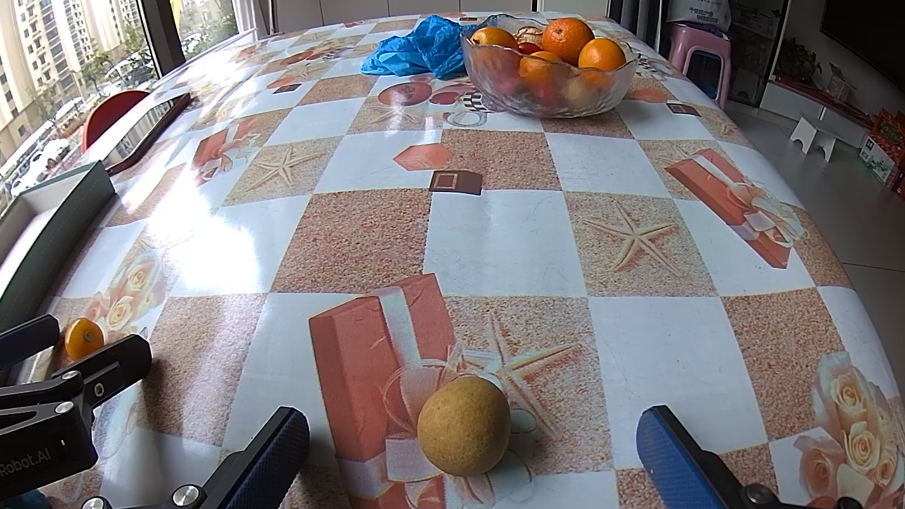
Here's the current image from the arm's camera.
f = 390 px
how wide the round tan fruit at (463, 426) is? 2.5 centimetres
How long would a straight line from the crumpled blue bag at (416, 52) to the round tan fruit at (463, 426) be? 31.6 centimetres
